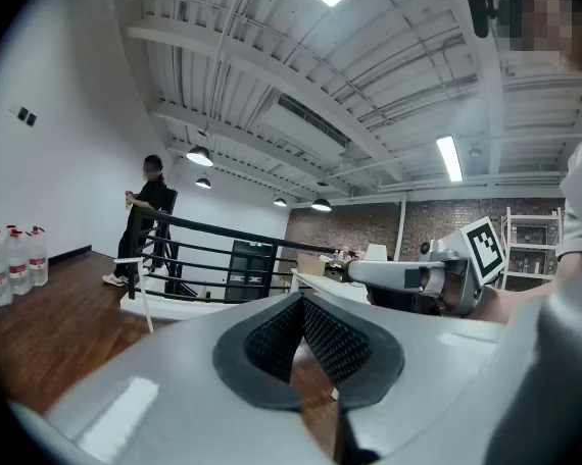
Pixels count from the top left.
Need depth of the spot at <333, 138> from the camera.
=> about 86.3 in
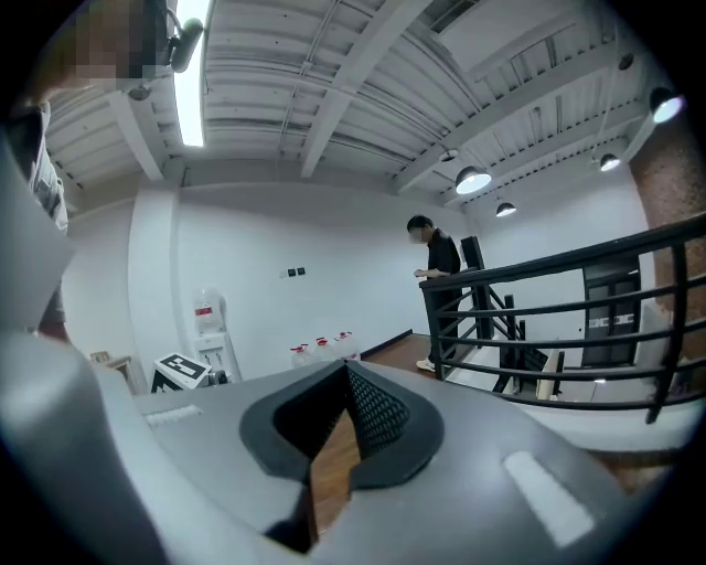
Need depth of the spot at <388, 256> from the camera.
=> about 106.8 in
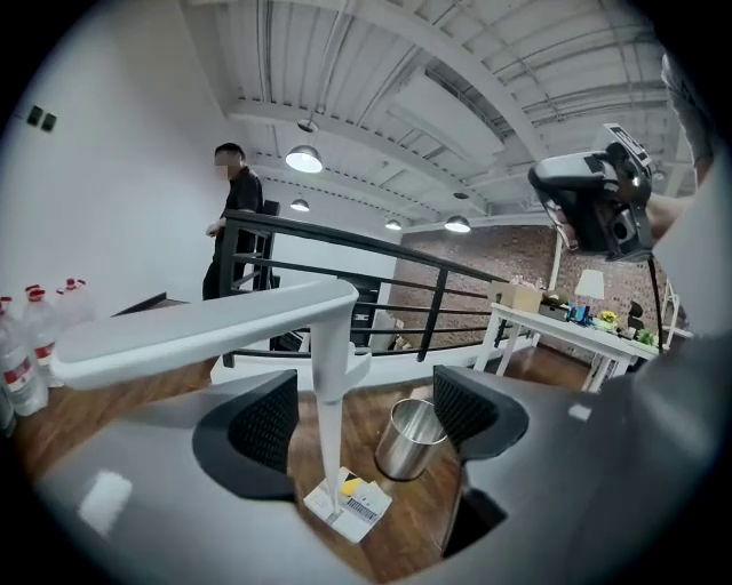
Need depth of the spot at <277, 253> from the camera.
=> about 200.7 in
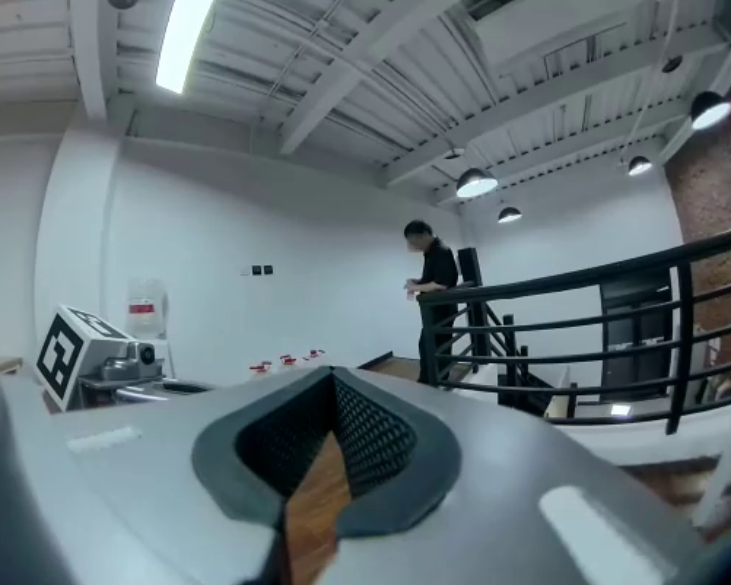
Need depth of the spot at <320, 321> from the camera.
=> about 95.9 in
